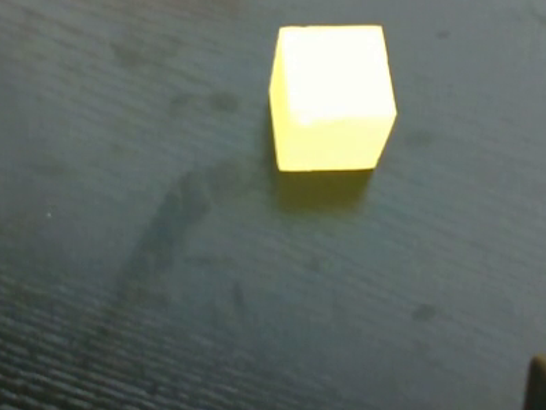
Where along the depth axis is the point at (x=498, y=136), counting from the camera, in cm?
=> 32.0 centimeters
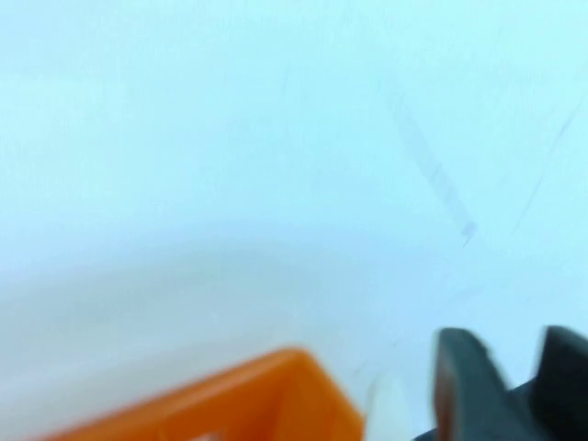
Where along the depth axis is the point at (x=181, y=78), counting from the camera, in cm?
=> 24.0 centimeters
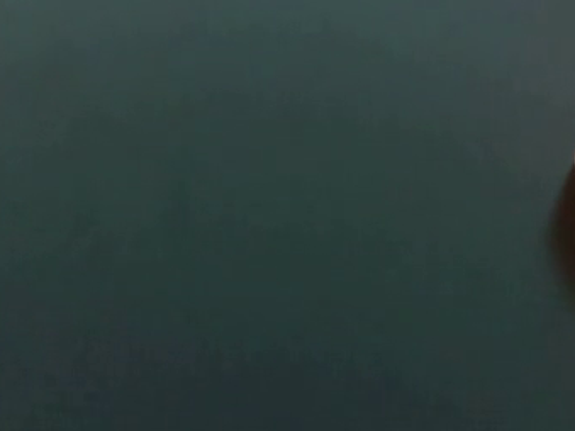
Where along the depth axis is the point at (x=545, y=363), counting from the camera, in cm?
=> 29.9 centimeters
